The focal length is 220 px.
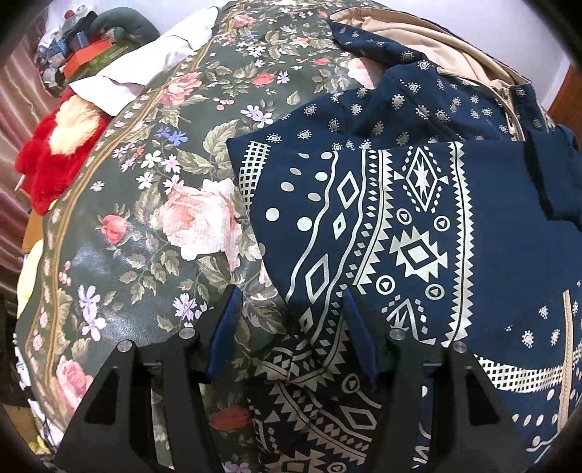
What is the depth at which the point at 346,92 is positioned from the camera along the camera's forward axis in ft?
0.510

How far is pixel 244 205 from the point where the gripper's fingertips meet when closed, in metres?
0.061

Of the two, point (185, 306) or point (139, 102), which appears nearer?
point (185, 306)

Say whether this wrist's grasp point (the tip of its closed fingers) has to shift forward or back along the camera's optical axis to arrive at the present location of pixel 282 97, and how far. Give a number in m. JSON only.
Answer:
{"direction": "forward", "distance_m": 0.050}

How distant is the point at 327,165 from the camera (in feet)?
0.476

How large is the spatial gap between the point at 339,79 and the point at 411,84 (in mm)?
73

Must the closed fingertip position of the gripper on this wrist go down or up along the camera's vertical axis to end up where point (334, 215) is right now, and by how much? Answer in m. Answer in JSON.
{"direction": "up", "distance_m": 0.046}

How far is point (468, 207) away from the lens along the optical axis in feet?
0.394

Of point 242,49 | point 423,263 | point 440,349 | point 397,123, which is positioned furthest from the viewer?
point 242,49

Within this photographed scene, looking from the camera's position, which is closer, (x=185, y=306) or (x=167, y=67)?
(x=185, y=306)

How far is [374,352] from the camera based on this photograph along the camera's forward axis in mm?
68

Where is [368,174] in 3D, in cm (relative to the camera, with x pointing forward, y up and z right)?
(14.1, 4.1, 5.2)

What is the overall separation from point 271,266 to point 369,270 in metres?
0.055

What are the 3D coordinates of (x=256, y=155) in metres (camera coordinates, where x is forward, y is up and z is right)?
(0.139, 0.052, -0.022)

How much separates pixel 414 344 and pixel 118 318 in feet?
0.436

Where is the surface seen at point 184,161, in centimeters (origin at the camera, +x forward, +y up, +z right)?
(13.5, 5.0, -7.3)

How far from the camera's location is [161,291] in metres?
0.098

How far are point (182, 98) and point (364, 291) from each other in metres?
0.221

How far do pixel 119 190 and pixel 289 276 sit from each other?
12.1 cm

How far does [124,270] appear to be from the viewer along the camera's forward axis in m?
0.094

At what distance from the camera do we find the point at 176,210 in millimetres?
119

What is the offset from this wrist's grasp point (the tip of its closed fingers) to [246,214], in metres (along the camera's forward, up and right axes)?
(0.006, 0.047, -0.027)

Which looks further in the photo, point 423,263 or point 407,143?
point 407,143

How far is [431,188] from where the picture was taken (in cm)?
13.4

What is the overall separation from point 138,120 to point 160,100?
36mm

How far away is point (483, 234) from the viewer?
0.360 feet

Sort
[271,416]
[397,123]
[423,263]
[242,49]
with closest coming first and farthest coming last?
[271,416] → [423,263] → [397,123] → [242,49]
